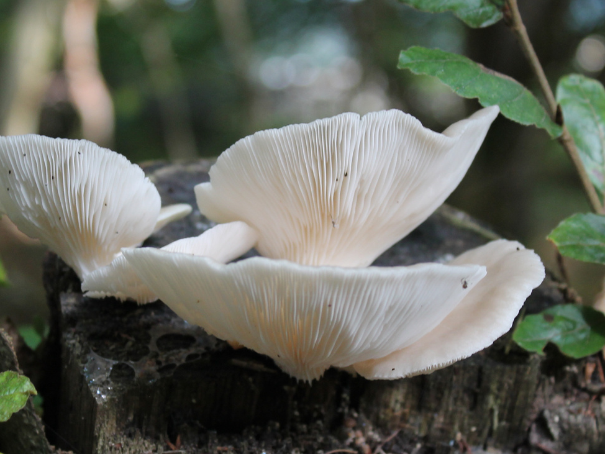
Prompt: In the actual world, the fan-shaped mushroom seen at (307, 303) is how far from the green leaf seen at (480, 86) in millimeters?
Response: The direct distance between the fan-shaped mushroom seen at (307, 303) and the green leaf seen at (480, 86) works out to 84 millimetres.

Prompt: distance from camera to the fan-shaped mushroom seen at (307, 303) in millimeters?
Response: The fan-shaped mushroom seen at (307, 303) has a depth from the camera of 160 millimetres.

Prompt: How far from the camera would you say the green leaf seen at (480, 86) is in millimeters?
Response: The green leaf seen at (480, 86) sits 195 millimetres from the camera.

